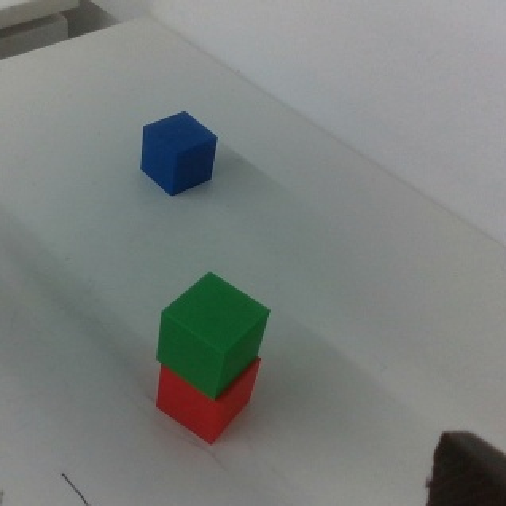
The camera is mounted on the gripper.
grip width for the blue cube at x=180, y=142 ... 3.1 in.
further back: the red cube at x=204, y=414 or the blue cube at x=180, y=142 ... The blue cube.
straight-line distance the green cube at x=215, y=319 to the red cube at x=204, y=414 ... 2.9 in.
